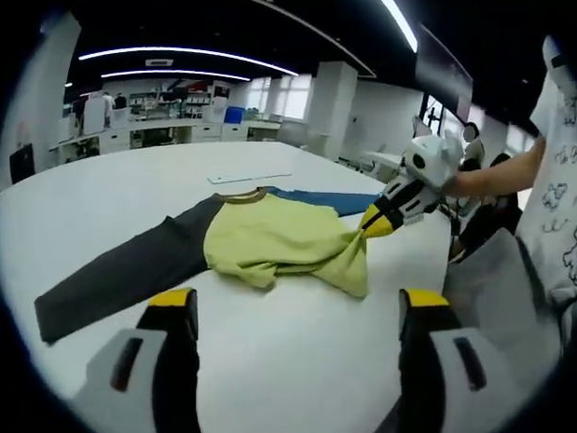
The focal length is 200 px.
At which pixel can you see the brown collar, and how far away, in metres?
[236,196], 0.458 metres

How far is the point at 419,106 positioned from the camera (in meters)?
3.60

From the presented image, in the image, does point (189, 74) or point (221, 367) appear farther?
point (189, 74)

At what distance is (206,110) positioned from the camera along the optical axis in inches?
86.31

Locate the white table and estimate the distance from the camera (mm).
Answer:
(268, 364), 154 mm

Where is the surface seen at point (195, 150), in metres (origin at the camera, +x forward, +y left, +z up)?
(0.815, 0.440, 0.306)

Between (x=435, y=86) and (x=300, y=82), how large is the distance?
5666 millimetres

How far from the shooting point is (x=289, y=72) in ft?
15.95

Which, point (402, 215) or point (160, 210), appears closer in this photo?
point (402, 215)

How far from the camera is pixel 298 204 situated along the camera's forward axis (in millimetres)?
474

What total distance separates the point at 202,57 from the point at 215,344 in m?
6.53

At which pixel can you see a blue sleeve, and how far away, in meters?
[334, 200], 0.548 meters

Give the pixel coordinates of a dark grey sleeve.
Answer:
(120, 270)

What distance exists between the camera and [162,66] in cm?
370.7

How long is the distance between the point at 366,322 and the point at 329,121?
4.52 m

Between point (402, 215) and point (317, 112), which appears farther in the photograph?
point (317, 112)

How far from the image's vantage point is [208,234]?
312 millimetres

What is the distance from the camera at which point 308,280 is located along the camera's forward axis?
0.887 feet

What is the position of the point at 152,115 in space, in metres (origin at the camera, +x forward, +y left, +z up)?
(2.859, 2.766, 1.995)

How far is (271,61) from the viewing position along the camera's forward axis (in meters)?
4.37

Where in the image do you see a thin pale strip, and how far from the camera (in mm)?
(248, 179), 584 mm

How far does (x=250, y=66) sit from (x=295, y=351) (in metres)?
7.07
